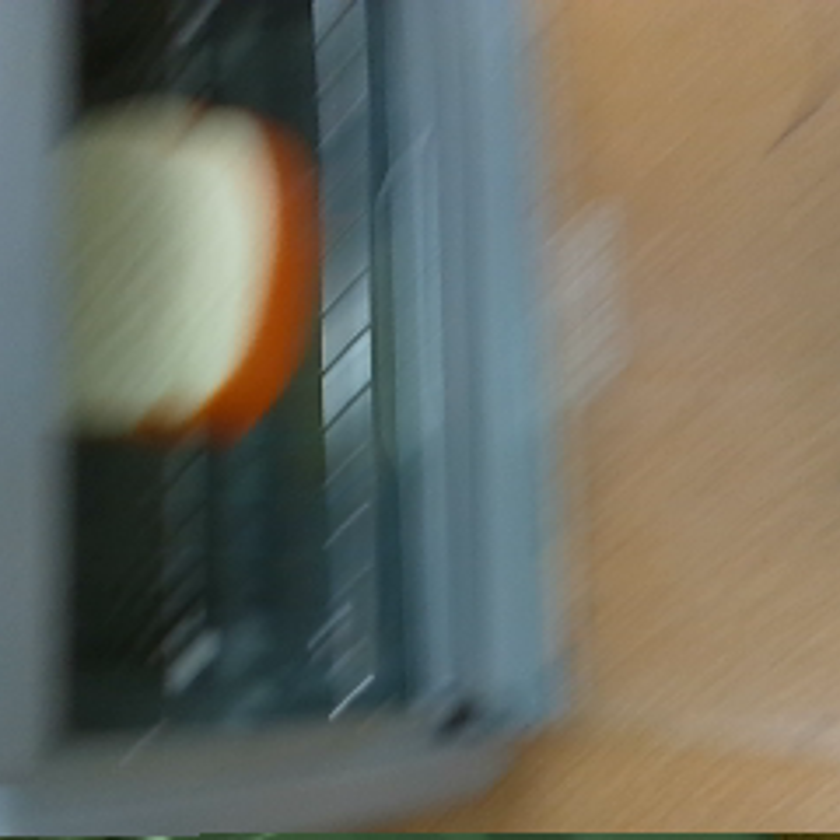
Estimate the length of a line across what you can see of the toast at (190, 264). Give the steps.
Real span ≈ 10.3 cm
Endpoints: (190, 103), (190, 435)
Span in pixels = 435 - 103 = 332 px
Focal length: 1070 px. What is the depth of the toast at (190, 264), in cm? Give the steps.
Distance = focal length × real span / span in pixels = 1070 × 10.3 / 332 = 33.2 cm
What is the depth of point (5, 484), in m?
0.22
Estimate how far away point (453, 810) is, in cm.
42.0
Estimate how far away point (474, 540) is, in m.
0.34
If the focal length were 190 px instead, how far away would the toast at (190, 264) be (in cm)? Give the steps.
Distance = focal length × real span / span in pixels = 190 × 10.3 / 332 = 5.9 cm
